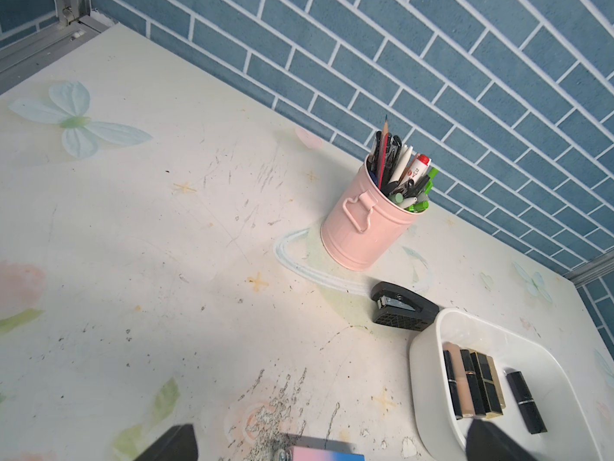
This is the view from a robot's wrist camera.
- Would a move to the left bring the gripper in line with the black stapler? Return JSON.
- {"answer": false}
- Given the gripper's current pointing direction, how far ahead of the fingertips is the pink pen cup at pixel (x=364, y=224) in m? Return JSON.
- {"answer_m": 0.263}
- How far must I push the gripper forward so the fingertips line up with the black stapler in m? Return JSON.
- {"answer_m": 0.241}
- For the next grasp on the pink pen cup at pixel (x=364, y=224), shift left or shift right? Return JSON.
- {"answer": "right"}
